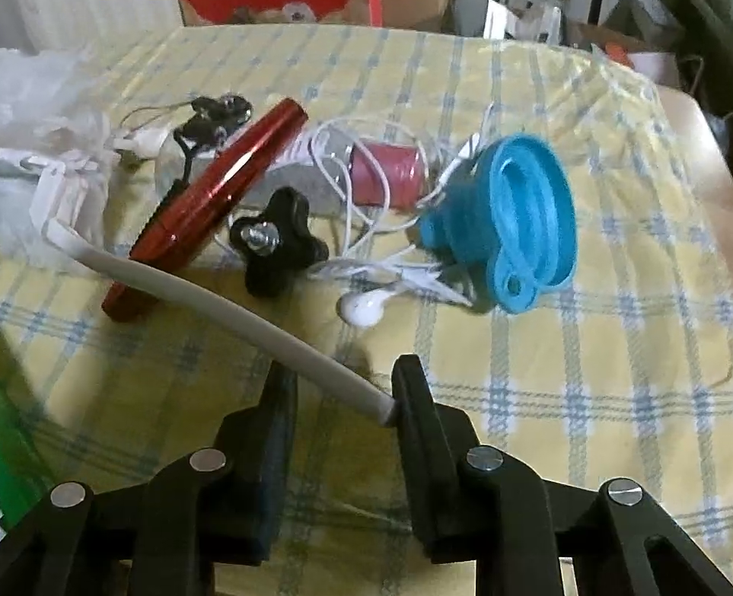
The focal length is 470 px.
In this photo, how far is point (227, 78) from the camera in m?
0.292

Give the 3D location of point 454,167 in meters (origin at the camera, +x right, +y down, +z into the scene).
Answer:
(0.035, -0.052, 0.179)

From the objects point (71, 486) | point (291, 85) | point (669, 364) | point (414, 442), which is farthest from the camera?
point (291, 85)

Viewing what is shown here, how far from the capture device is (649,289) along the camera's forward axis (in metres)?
0.179

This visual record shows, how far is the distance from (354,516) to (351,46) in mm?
306

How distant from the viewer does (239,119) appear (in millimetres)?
203

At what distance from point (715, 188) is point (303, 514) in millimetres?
275

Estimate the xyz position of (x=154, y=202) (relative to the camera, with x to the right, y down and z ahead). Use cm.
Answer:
(-11.0, -4.8, 22.3)

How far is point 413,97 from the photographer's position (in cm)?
26.4

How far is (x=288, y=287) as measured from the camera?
187 mm

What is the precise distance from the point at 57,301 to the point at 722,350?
0.301 metres

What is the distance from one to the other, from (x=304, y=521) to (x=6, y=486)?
0.090m

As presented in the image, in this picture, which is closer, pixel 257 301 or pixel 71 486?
pixel 71 486

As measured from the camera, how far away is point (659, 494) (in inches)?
5.11

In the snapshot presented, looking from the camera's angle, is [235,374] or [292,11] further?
[292,11]

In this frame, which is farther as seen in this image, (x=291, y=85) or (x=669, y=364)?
(x=291, y=85)

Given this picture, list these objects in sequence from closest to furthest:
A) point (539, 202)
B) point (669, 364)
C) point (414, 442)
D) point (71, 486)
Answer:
point (71, 486) < point (414, 442) < point (669, 364) < point (539, 202)

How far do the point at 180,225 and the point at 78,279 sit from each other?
70 millimetres

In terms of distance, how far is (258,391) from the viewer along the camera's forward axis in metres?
0.162

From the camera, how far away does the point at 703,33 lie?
1.720ft

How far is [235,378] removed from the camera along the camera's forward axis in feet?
0.541

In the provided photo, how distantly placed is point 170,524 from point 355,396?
55mm

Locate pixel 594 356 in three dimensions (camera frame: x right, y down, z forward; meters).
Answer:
(0.087, 0.024, 0.164)
